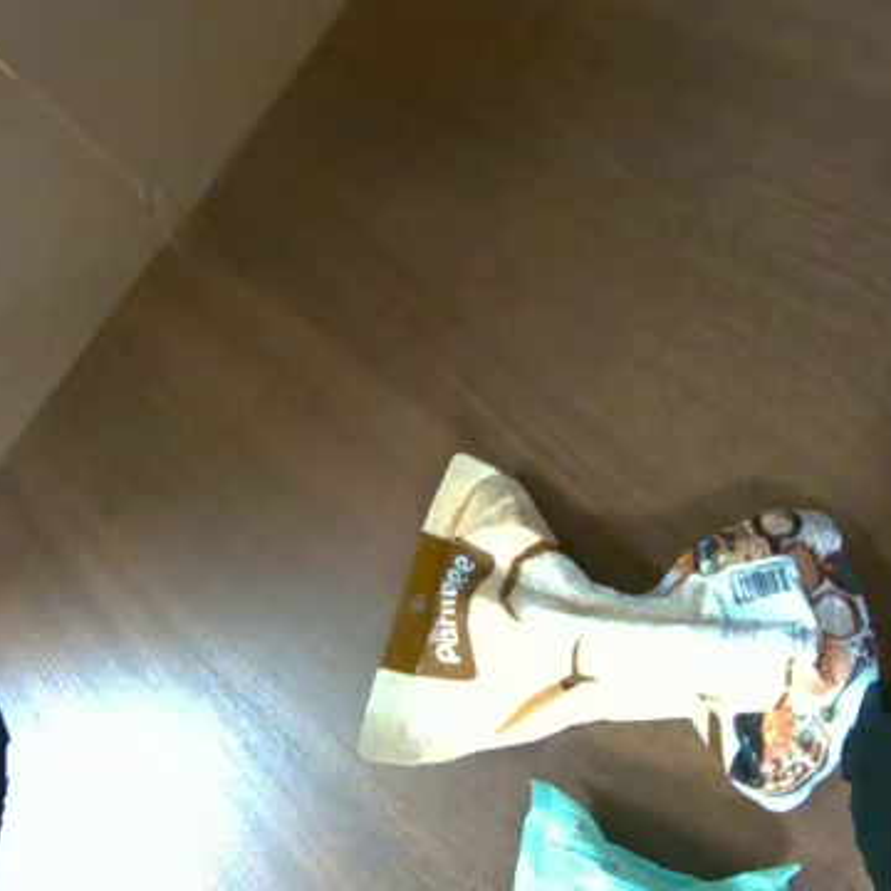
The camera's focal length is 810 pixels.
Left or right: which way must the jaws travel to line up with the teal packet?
right

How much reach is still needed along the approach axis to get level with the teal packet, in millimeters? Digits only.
171

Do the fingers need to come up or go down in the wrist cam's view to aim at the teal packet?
down

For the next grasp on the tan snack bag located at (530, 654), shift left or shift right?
right

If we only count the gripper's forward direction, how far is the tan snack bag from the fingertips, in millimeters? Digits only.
212

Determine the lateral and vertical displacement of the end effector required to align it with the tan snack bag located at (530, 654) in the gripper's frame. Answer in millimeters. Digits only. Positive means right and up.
34, -169

